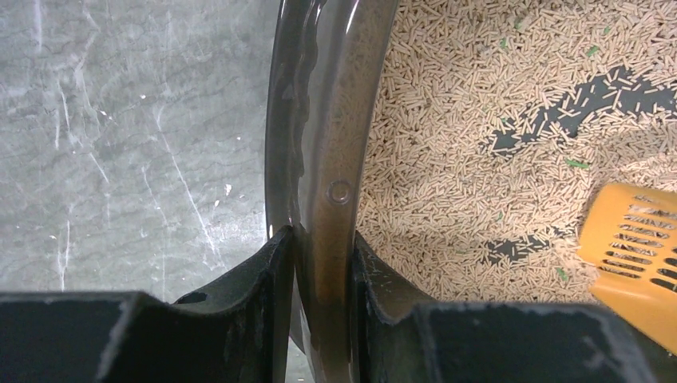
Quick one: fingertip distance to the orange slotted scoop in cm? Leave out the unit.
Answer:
21.3
